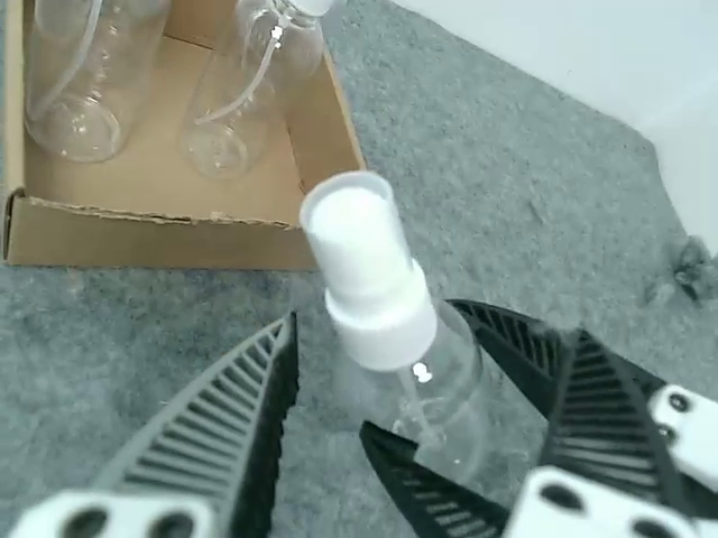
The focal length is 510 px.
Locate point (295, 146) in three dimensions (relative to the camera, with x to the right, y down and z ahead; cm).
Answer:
(-3.6, -7.8, 30.6)

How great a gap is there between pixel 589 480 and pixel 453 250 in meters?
0.246

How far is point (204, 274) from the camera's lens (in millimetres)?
232

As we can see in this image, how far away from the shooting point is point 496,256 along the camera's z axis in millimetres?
339

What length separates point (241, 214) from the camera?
0.867 feet

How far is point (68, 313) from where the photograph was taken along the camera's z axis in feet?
0.640

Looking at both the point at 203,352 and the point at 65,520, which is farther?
the point at 203,352

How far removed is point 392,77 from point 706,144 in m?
0.463

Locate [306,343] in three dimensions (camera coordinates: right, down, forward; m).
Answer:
(-0.023, 0.033, 0.240)

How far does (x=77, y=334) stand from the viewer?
7.62 inches

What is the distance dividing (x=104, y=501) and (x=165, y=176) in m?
0.204

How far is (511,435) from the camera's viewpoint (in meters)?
0.276

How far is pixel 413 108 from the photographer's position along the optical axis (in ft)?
1.209

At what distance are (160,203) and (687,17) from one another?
56.1cm

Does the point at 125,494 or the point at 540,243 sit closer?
the point at 125,494

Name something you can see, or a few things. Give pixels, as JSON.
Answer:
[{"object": "bottle", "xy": [375, 279]}]

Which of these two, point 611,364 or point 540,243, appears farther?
point 540,243

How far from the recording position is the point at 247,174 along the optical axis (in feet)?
0.914
